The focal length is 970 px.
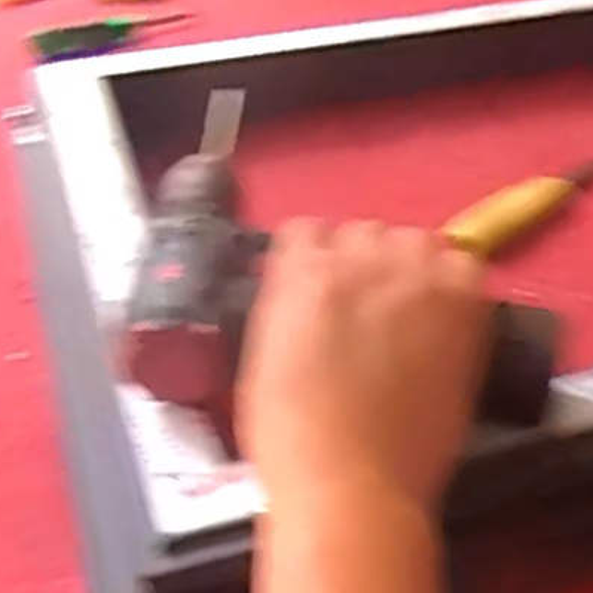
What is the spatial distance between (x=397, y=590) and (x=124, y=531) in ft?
0.44

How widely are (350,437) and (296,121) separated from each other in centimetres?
46.5

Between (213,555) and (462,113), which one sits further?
(462,113)

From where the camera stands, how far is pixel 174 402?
45.6 cm

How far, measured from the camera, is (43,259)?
67.2 centimetres

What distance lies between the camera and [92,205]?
29.22 inches

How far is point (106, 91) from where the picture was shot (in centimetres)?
79.3

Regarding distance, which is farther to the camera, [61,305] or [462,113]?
[462,113]

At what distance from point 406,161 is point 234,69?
0.16 meters

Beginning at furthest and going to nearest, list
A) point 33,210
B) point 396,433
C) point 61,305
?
point 33,210
point 61,305
point 396,433

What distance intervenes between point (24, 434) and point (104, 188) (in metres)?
0.26

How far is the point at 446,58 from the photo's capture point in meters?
0.85

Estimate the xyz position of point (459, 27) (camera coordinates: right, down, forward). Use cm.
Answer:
(14.3, -23.0, 86.0)

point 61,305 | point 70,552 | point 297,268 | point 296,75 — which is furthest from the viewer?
point 296,75

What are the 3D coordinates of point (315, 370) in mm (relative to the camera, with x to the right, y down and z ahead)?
(8, 30, 377)

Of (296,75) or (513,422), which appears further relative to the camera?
(296,75)

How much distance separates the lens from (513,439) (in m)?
0.42

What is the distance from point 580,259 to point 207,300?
0.33 metres

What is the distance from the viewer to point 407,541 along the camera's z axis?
354mm

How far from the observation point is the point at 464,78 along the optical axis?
0.85m

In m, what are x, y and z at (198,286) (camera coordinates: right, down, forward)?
(-0.043, -0.003, 0.437)

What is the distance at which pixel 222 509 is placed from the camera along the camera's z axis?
40.3cm

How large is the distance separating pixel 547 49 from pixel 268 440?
610 millimetres
